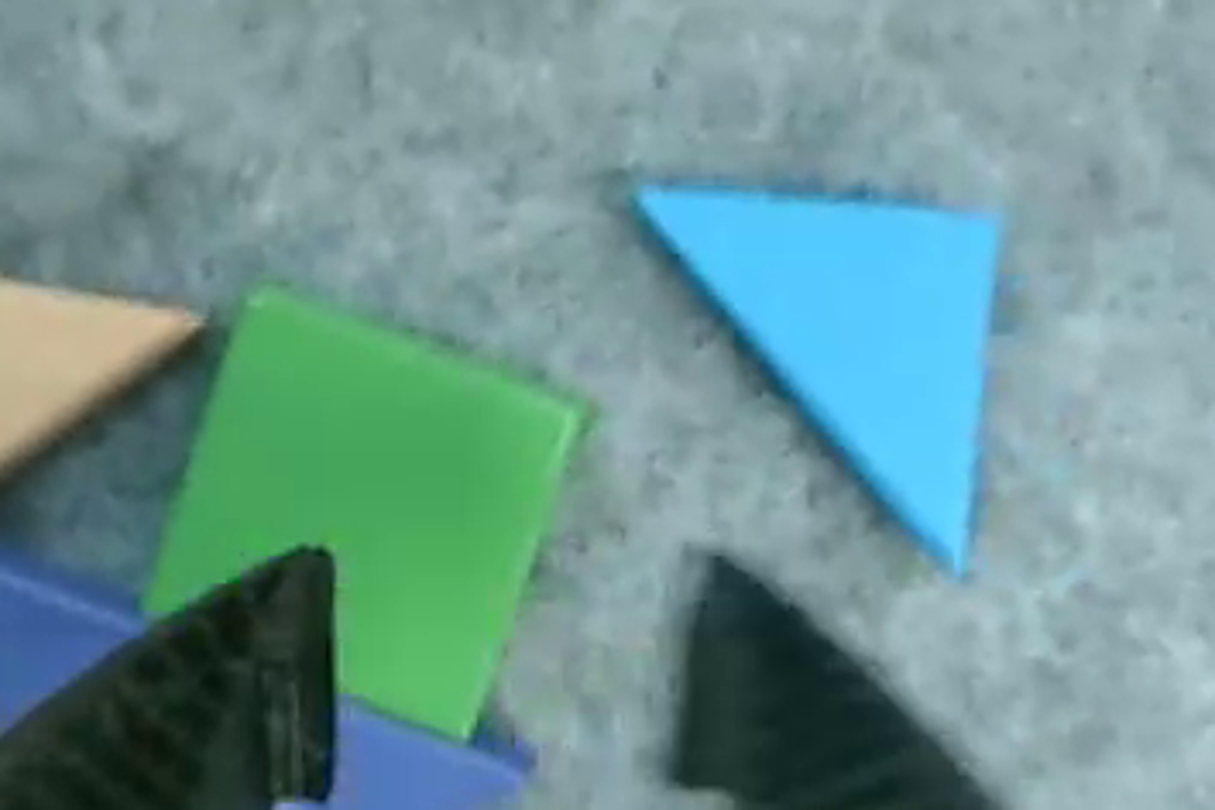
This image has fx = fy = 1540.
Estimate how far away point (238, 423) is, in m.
0.152
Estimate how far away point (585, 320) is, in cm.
15.8
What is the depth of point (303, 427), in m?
0.151
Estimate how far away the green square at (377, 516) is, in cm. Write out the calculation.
Physical size ~ 3.5 cm
Opposite edges: (194, 450), (529, 572)
Size in the image = sqrt((529 - 194)**2 + (572 - 450)**2) = 357 px
Depth = focal length * physical size / size in the image = 1540 * 3.5 / 357 = 15.1 cm
